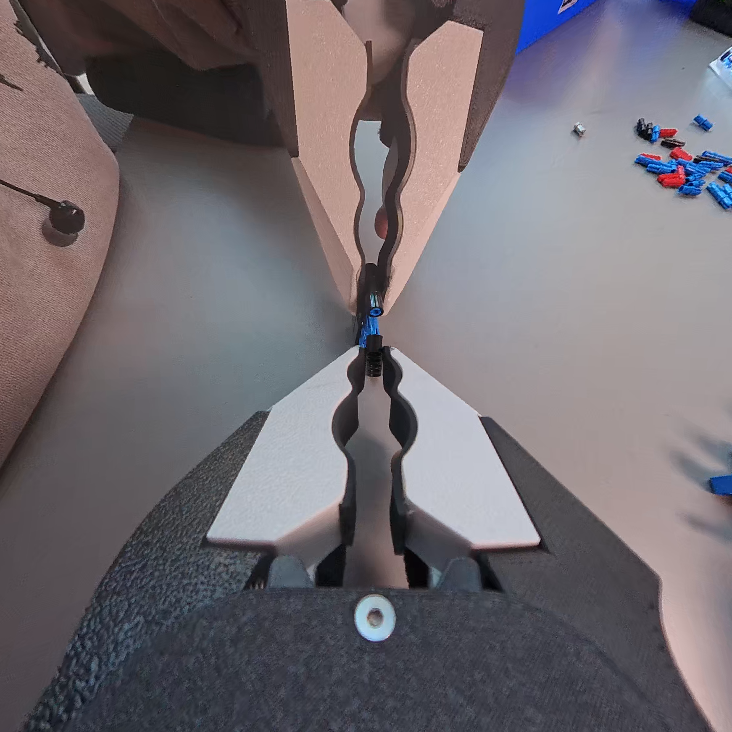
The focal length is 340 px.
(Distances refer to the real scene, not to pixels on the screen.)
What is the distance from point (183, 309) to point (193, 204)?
0.270 ft

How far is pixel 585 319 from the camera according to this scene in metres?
0.199

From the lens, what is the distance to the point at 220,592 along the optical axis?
0.180ft

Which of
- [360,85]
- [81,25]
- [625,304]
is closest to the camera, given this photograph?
[360,85]

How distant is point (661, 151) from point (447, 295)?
0.242 metres

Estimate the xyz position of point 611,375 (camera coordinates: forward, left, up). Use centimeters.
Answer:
(18.3, -13.7, -0.6)

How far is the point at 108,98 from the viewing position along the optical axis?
0.872ft

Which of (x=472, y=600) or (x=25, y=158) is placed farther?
(x=25, y=158)

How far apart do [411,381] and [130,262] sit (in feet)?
0.633

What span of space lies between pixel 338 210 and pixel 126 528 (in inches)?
6.20

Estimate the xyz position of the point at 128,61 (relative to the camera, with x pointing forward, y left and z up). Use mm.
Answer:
(261, 169, 218)

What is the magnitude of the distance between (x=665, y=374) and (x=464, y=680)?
0.704 ft

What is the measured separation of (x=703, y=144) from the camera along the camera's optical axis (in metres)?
0.279

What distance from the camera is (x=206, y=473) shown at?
7.7 cm

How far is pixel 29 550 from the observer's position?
14.0cm

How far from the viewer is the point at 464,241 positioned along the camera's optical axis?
8.80 inches

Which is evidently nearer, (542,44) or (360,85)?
(360,85)

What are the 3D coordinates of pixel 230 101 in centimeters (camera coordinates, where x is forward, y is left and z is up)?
(25.2, 9.4, 18.6)

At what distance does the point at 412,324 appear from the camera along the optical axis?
0.194 metres

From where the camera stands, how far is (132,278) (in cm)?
20.2

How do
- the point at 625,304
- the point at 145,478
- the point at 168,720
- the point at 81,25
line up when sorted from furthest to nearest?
1. the point at 81,25
2. the point at 625,304
3. the point at 145,478
4. the point at 168,720

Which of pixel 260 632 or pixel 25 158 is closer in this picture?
pixel 260 632

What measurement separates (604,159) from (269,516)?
0.345 m
